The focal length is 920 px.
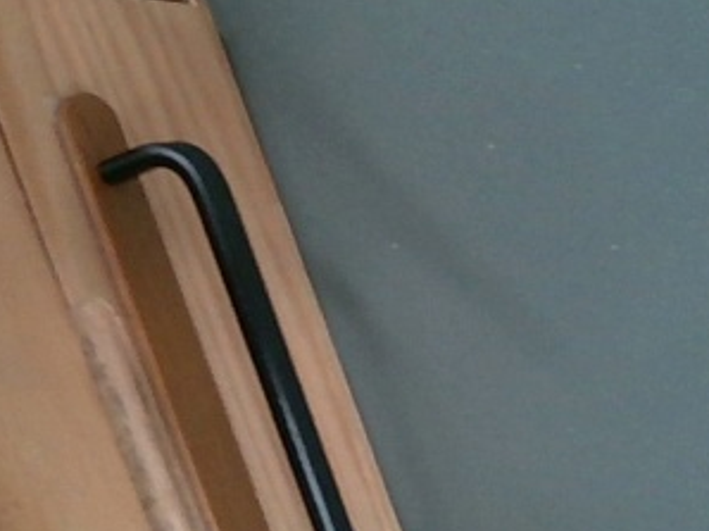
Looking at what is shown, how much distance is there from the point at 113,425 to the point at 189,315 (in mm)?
62

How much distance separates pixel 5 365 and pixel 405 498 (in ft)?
0.810

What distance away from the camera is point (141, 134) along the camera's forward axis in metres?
0.290

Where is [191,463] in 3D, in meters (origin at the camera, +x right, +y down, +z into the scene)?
(-0.046, 0.056, 0.253)

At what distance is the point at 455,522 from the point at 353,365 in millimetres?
81

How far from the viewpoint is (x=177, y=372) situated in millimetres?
261

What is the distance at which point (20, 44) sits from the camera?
0.242 metres

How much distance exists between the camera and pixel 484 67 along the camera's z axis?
36.1 cm

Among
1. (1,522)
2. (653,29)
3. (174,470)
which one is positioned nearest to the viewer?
(1,522)

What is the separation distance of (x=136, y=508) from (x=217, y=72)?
203 millimetres

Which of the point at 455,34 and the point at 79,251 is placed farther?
the point at 455,34

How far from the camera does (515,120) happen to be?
36.2 centimetres

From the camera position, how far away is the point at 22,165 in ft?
0.739

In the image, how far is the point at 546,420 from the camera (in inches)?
15.07

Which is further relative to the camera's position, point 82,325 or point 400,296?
point 400,296

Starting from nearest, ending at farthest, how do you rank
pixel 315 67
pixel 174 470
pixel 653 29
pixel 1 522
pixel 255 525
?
pixel 1 522, pixel 174 470, pixel 255 525, pixel 653 29, pixel 315 67

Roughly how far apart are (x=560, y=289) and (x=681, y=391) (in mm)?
59

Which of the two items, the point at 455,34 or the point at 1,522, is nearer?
the point at 1,522

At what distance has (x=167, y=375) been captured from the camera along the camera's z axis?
0.842ft

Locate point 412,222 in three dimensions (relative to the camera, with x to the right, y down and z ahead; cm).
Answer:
(2.2, -1.7, 38.1)

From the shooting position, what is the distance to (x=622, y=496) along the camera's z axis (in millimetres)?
380

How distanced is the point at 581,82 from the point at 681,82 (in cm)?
3.3

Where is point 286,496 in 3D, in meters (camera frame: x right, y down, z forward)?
(-0.023, 0.077, 0.302)
